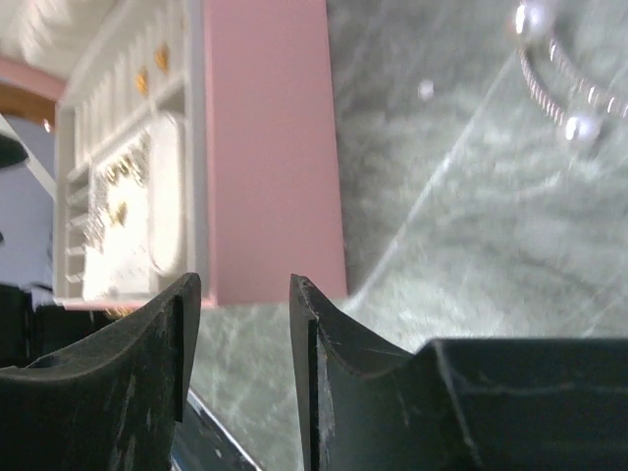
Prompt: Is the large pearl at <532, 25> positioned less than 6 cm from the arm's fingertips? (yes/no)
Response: No

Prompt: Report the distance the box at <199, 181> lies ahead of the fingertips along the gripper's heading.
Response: 4.2 cm

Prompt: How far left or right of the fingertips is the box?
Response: 1.9 cm left

